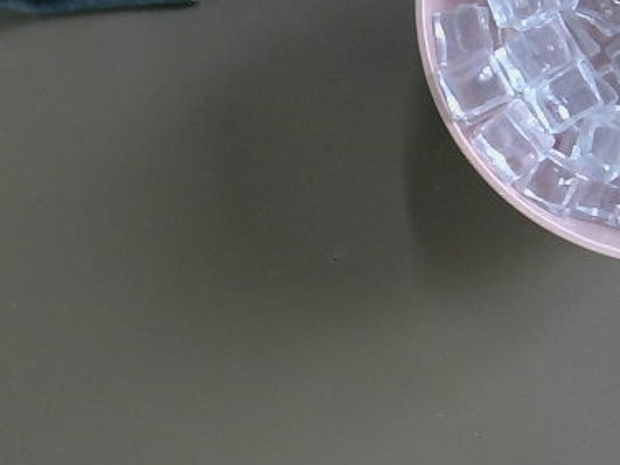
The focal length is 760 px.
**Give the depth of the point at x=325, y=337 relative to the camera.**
395 mm

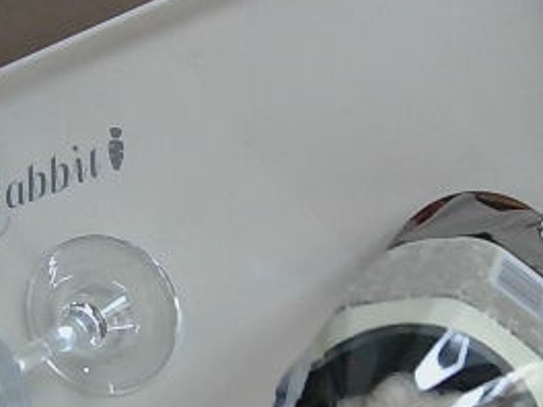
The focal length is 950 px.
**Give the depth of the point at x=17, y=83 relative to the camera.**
395 mm

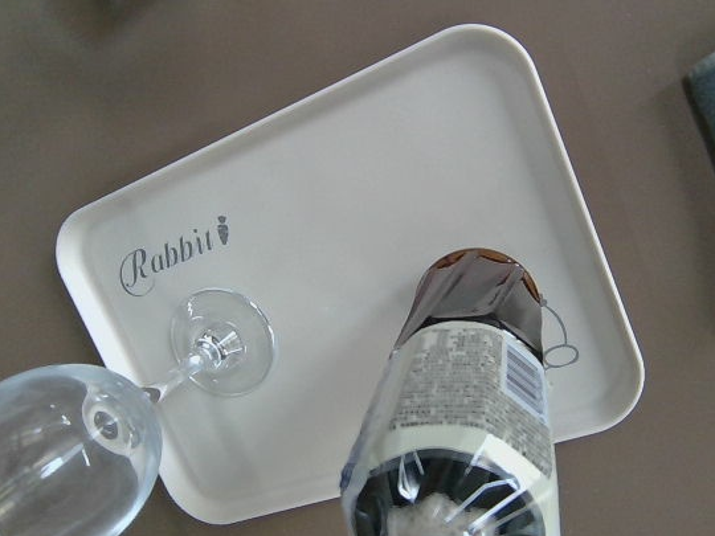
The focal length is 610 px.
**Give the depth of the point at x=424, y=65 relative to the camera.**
311 mm

